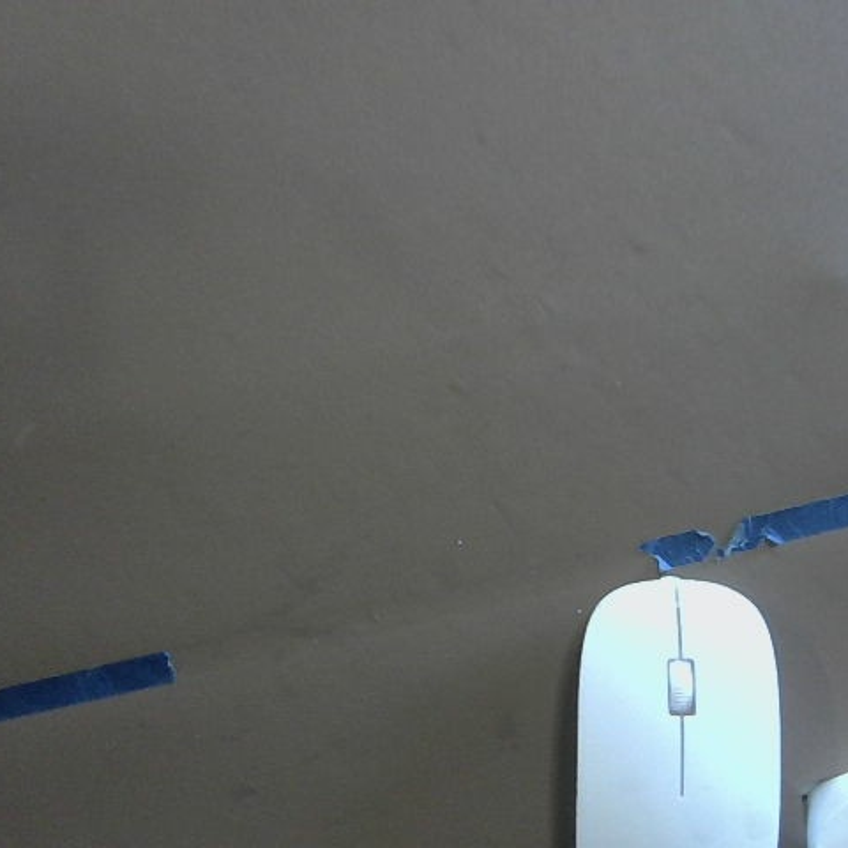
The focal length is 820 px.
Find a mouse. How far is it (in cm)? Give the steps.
Position in the image: (679, 681)
Endpoints: (578, 711), (778, 711)
Apparent size = 778 - 578 = 200 px
True size ≈ 5.6 cm
Depth = focal length · true size / apparent size = 820 · 5.6 / 200 = 23.0 cm
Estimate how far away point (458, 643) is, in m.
0.248
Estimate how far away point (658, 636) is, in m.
0.231
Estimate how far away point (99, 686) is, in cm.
24.5
